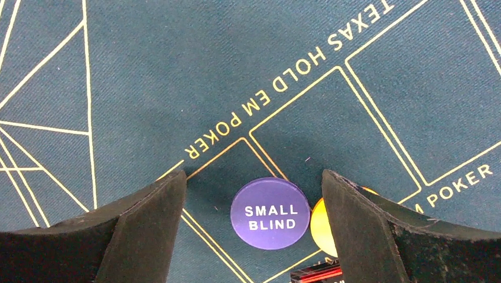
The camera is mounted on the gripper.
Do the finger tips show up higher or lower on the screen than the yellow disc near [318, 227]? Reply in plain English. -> In the picture, the finger tips appear higher than the yellow disc near [318, 227].
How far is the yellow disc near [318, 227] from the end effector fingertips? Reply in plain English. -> 1.8 inches, roughly.
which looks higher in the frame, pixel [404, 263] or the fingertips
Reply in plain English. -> The fingertips are higher in the frame.
